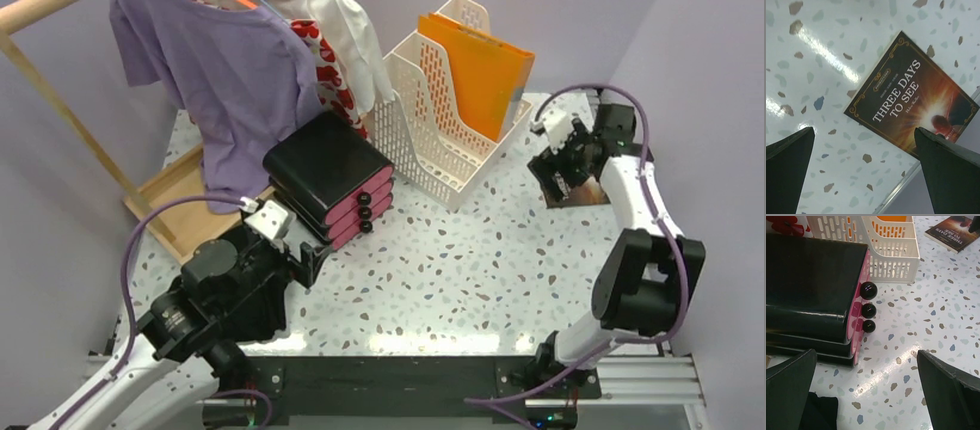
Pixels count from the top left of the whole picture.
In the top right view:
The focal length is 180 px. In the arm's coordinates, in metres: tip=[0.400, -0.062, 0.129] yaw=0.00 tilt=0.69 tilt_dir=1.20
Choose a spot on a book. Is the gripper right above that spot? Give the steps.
Book: pixel (915, 94)
Spot straight below the gripper: (840, 103)
Offset right in the picture ≈ 0.119 m
Offset up in the picture ≈ 0.011 m
Picture right, in the arm's axes = (cos(yaw), sin(yaw)) = (cos(0.00), sin(0.00)) = (1.000, 0.000)
Picture up, in the arm's axes = (-sin(yaw), cos(yaw)) = (0.000, 1.000)
Move = offset right * picture right + offset up * picture up = 0.119 * (1.000, 0.000) + 0.011 * (0.000, 1.000) = (0.119, 0.011) m
New position = tip + move = (0.400, -0.062) + (0.119, 0.011) = (0.519, -0.051) m
Distance to move = sqrt(0.119^2 + 0.011^2) = 0.120 m
Lined up (within 0.02 m)? 0.120 >= 0.02, so no
